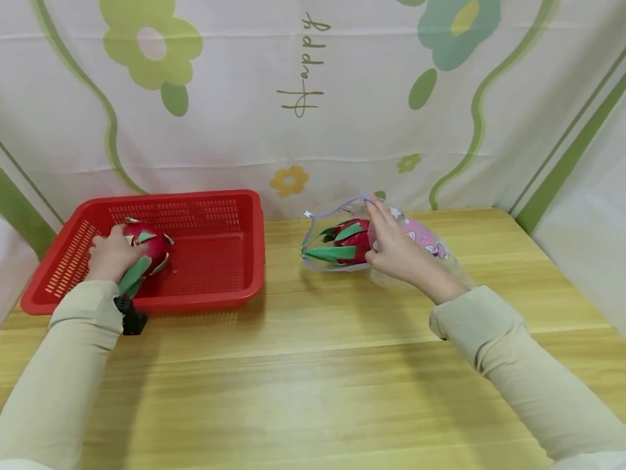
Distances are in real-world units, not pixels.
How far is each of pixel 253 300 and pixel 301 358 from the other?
0.138m

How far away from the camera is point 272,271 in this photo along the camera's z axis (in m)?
0.581

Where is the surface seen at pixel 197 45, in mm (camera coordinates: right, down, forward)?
(-151, -275, 383)

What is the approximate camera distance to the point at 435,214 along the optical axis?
0.709m

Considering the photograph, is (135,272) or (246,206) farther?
(246,206)

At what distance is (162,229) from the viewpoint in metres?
0.619

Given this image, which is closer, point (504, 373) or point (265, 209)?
point (504, 373)

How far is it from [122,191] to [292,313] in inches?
16.19

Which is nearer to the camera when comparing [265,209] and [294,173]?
[294,173]

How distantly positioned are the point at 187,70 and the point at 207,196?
0.243 metres

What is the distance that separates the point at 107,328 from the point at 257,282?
0.638 feet

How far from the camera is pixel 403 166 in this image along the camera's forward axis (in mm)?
618

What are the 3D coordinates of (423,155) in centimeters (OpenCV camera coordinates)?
(20.9, -16.7, 60.3)

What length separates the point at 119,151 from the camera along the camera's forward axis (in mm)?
490

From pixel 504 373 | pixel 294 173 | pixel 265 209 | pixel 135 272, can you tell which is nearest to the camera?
pixel 504 373

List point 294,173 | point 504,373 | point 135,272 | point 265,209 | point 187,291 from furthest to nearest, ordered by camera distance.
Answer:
1. point 265,209
2. point 294,173
3. point 187,291
4. point 135,272
5. point 504,373

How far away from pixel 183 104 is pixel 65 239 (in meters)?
0.320

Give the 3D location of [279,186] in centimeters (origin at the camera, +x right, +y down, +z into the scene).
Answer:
(-6.6, -10.8, 60.0)

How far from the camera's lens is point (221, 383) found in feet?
1.397

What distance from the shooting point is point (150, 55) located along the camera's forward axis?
375mm

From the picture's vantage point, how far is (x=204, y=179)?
1.812 feet

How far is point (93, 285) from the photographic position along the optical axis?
0.313 m

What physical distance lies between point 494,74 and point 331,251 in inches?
15.52
